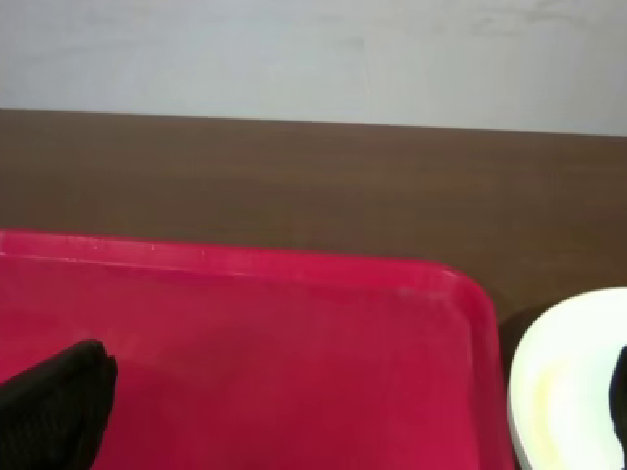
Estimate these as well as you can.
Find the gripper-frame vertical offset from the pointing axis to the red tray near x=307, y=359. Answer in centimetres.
down 16
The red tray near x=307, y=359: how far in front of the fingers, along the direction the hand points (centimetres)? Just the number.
17
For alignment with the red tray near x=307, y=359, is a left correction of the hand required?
Yes
